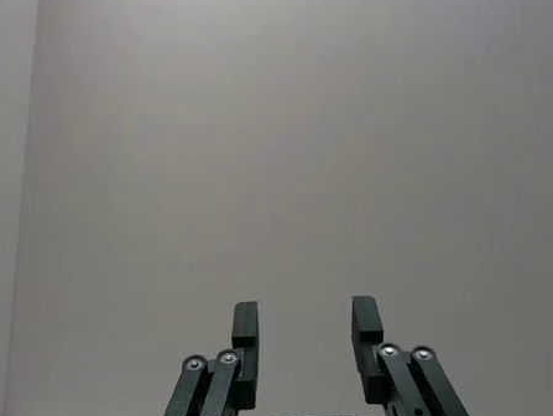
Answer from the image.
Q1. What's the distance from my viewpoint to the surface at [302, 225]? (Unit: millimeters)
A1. 467mm

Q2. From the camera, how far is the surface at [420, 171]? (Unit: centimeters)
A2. 39.8cm

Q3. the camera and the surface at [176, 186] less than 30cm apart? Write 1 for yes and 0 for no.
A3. 0

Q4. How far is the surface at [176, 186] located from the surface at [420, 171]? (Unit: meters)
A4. 0.293m

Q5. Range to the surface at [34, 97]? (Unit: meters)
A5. 0.755m

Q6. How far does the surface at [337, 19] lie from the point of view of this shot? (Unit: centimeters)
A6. 44.6cm

